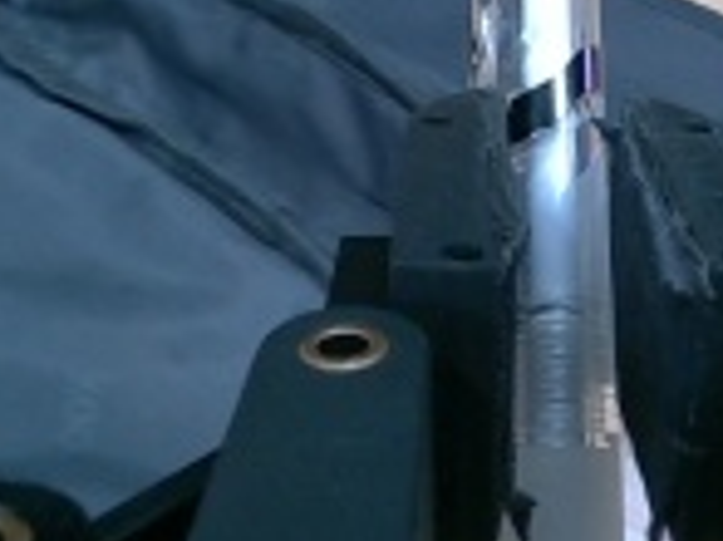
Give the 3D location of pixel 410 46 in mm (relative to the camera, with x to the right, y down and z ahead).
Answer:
(10, -47, 219)

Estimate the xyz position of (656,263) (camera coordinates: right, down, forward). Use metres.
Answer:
(0.024, -0.001, 0.084)

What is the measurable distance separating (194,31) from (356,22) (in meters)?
0.04

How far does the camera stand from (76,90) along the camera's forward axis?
252mm

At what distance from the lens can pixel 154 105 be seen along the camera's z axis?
248 mm

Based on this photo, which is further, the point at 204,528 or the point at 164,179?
the point at 164,179

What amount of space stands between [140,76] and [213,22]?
2.9 cm

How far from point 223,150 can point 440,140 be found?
0.484ft

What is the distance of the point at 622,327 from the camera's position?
0.312 ft

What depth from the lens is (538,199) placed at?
0.337 feet

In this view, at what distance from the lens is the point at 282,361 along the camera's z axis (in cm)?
7.3

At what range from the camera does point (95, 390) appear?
21.1 centimetres

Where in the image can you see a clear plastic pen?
(548, 7)

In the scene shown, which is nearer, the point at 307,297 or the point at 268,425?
the point at 268,425

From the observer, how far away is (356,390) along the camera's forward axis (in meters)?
0.07

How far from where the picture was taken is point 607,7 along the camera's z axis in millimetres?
249

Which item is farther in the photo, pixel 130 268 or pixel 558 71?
pixel 130 268

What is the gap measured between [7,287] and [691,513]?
17.3 centimetres
